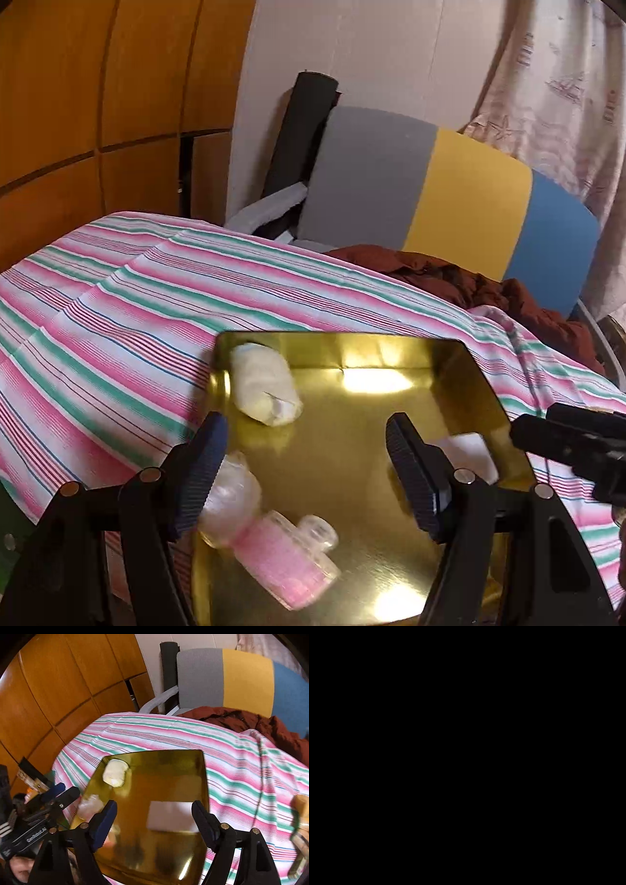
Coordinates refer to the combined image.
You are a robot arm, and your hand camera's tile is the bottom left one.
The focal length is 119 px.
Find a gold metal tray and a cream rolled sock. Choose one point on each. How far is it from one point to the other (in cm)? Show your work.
Gold metal tray: pixel (154, 846), depth ≈ 19.1 cm
Cream rolled sock: pixel (115, 775), depth ≈ 28.8 cm
Difference across the image ≈ 16.4 cm
Depth difference = 28.8 − 19.1 = 9.7 cm
Distance = √(difference across the image² + depth difference²) = √(16.4² + 9.7²) = 19.1 cm
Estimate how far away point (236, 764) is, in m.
0.254
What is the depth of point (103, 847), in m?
0.208
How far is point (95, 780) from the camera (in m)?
0.292
